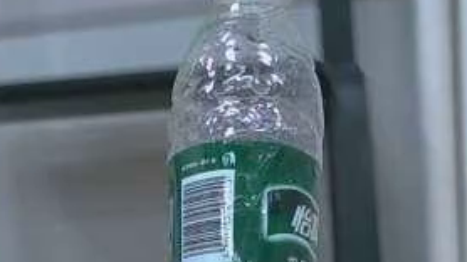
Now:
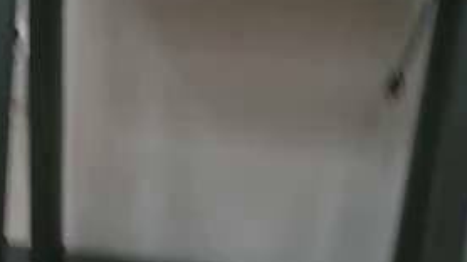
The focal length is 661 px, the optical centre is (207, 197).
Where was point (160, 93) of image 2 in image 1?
out of view
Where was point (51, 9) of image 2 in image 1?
out of view
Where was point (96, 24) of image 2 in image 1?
[6, 208]
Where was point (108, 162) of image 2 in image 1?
out of view
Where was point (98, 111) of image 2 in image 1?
out of view
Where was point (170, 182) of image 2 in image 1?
out of view
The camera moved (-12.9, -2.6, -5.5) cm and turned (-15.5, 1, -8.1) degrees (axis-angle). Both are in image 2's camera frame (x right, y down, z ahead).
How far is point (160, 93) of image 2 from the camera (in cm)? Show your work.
Same point in image 1: out of view, so can't triangulate
Estimated depth ~ 100.4 cm
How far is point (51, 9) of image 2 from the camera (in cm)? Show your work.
Same point in image 1: out of view, so can't triangulate
Estimated depth ~ 85.9 cm
